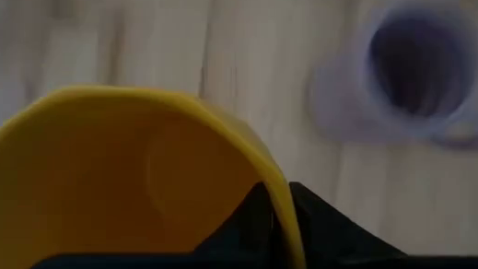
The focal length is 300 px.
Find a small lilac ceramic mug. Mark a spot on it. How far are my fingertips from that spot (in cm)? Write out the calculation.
Where the fingertips would meet: at (282, 199), depth: about 11.0 cm
Small lilac ceramic mug: at (424, 70), depth: about 22.0 cm
Forward = object depth - fingertip depth = 22.0 - 11.0 = 11.0 cm
Right of the fingertips: about 11.6 cm
Down from the fingertips: about -7.6 cm
Total distance = sqrt(forward^2 + right^2 + down^2) = sqrt(11.0^2 + 11.6^2 + (-7.6)^2) = 17.7 cm
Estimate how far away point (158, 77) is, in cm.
26.5
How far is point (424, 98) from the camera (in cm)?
21.7
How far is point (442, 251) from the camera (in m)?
0.291
